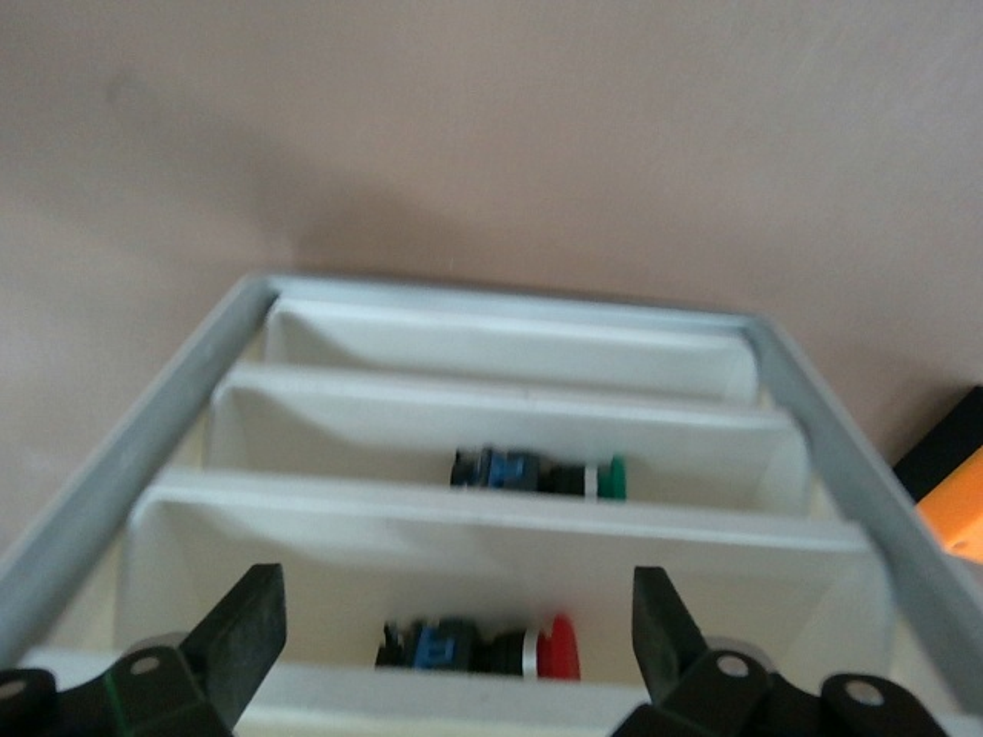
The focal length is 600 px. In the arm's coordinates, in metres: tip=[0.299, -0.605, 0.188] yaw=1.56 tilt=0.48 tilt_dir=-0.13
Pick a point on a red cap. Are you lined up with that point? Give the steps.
Red cap: at (561, 650)
Going straight down, the gripper lands at: (459, 600)
Offset right in the picture ≈ 0.032 m
Offset up in the picture ≈ -0.069 m
Picture right, in the arm's axes = (cos(yaw), sin(yaw)) = (cos(1.56), sin(1.56)) = (0.011, 1.000)
Picture up, in the arm's axes = (-sin(yaw), cos(yaw)) = (-1.000, 0.011)
Move = offset right × picture right + offset up × picture up = 0.032 × (0.011, 1.000) + (-0.069) × (-1.000, 0.011) = (0.069, 0.031) m
Target = tip + move = (0.299, -0.605) + (0.069, 0.031) = (0.368, -0.574) m
Distance to move = √(0.069² + 0.031²) = 0.076 m
Lined up (within 0.02 m)? 0.076 ≥ 0.02, so no
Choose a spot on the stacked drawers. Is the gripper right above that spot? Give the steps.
Stacked drawers: at (506, 532)
Going straight down, the gripper lands at: (459, 600)
Offset right in the picture ≈ 0.011 m
Offset up in the picture ≈ -0.012 m (as if seen from straight overhead; perspective puts the point's pixel above the landing spot)
Picture right, in the arm's axes = (cos(yaw), sin(yaw)) = (cos(1.56), sin(1.56)) = (0.011, 1.000)
Picture up, in the arm's axes = (-sin(yaw), cos(yaw)) = (-1.000, 0.011)
Move = offset right × picture right + offset up × picture up = 0.011 × (0.011, 1.000) + (-0.012) × (-1.000, 0.011) = (0.012, 0.011) m
Target = tip + move = (0.299, -0.605) + (0.012, 0.011) = (0.311, -0.594) m
Distance to move = √(0.012² + 0.011²) = 0.016 m
Lined up (within 0.02 m)? 0.016 < 0.02, so yes
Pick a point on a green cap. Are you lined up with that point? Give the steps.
Green cap: at (538, 472)
Going straight down, the gripper lands at: (459, 600)
Offset right in the picture ≈ 0.023 m
Offset up in the picture ≈ -0.039 m (as if seen from straight overhead; perspective puts the point's pixel above the landing spot)
Picture right, in the arm's axes = (cos(yaw), sin(yaw)) = (cos(1.56), sin(1.56)) = (0.011, 1.000)
Picture up, in the arm's axes = (-sin(yaw), cos(yaw)) = (-1.000, 0.011)
Move = offset right × picture right + offset up × picture up = 0.023 × (0.011, 1.000) + (-0.039) × (-1.000, 0.011) = (0.039, 0.023) m
Target = tip + move = (0.299, -0.605) + (0.039, 0.023) = (0.338, -0.582) m
Distance to move = √(0.039² + 0.023²) = 0.045 m
Lined up (within 0.02 m)? 0.045 ≥ 0.02, so no
